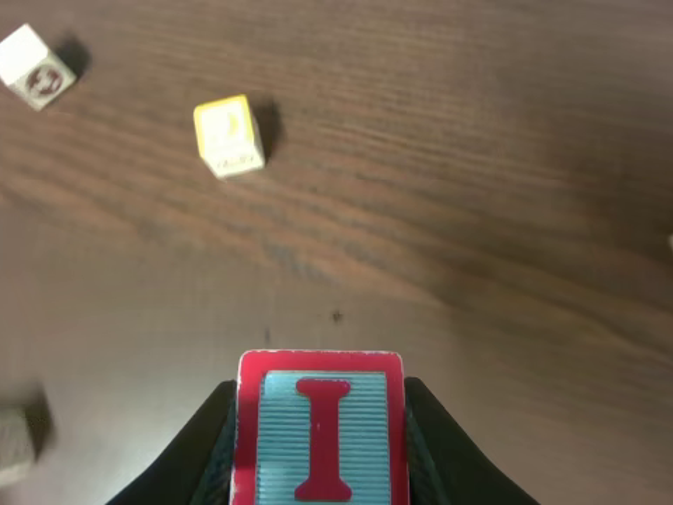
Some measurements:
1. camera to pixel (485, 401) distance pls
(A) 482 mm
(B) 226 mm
B
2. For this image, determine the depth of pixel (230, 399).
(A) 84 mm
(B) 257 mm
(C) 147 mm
A
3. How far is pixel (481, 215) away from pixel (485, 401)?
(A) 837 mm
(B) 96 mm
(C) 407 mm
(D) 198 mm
B
